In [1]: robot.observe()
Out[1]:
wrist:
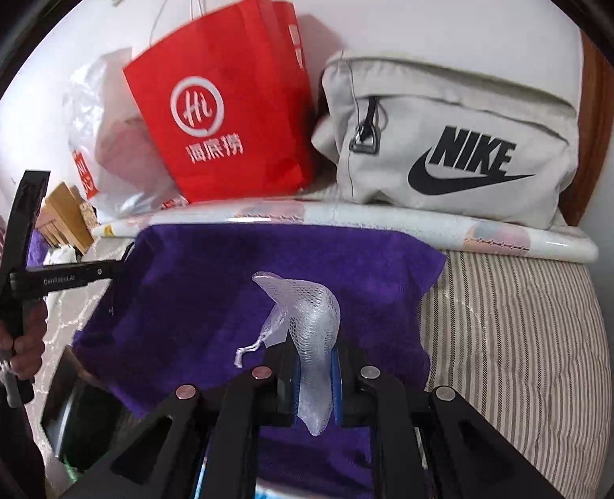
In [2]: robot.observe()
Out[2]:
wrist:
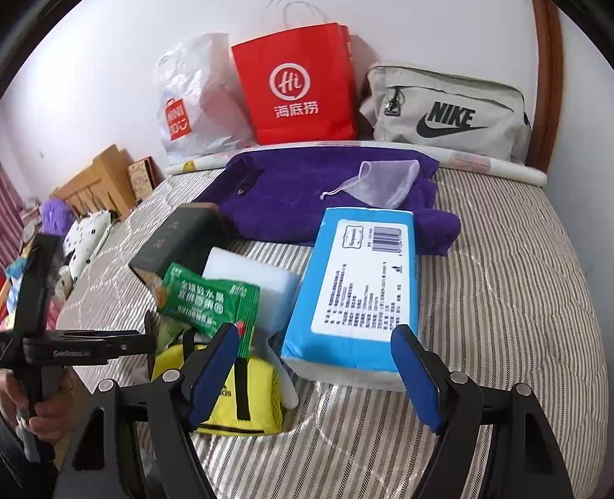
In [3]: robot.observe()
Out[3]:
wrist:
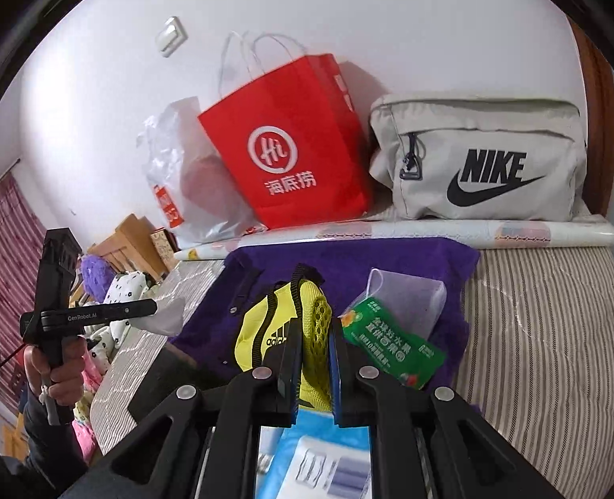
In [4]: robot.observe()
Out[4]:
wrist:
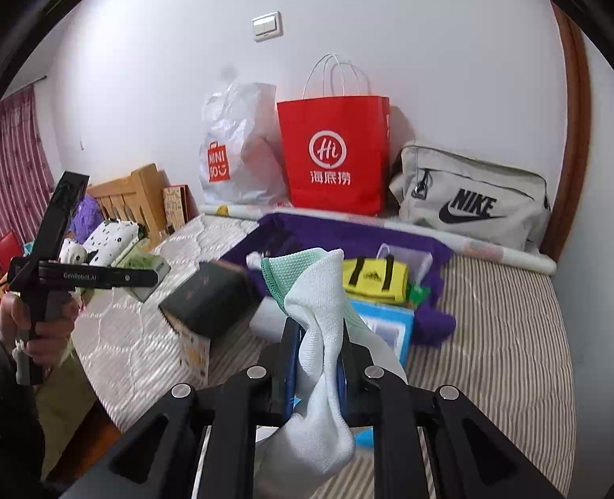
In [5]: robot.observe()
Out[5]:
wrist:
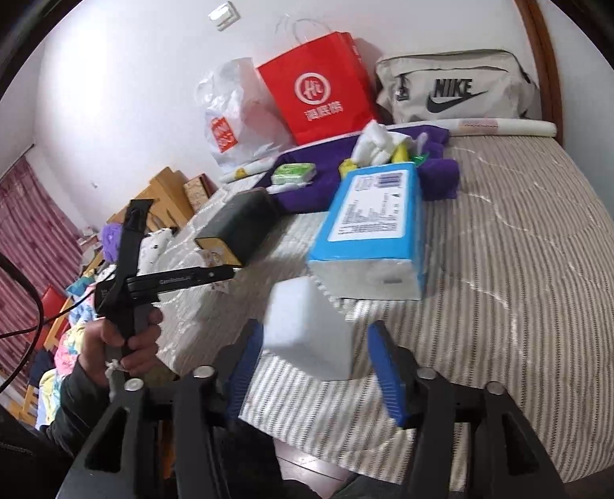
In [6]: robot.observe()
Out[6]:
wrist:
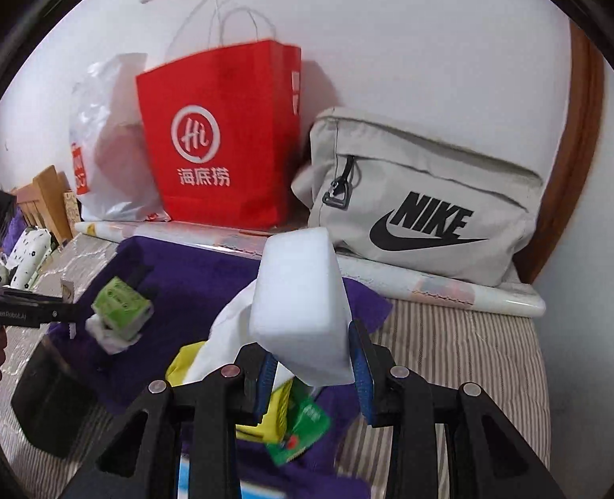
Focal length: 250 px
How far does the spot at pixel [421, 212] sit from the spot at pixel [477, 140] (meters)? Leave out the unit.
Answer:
0.214
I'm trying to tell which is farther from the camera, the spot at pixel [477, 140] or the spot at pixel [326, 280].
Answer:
spot at pixel [477, 140]
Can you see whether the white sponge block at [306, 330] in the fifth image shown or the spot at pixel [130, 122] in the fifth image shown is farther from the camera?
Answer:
spot at pixel [130, 122] in the fifth image shown
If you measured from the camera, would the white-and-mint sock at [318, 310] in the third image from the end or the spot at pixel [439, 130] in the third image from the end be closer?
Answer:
white-and-mint sock at [318, 310] in the third image from the end
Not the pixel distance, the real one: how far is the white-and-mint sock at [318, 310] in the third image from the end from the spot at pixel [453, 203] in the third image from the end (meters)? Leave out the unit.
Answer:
0.420
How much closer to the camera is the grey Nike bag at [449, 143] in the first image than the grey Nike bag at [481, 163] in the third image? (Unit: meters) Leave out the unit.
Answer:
0.037
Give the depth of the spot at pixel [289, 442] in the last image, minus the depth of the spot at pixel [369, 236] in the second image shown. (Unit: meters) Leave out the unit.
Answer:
-0.067
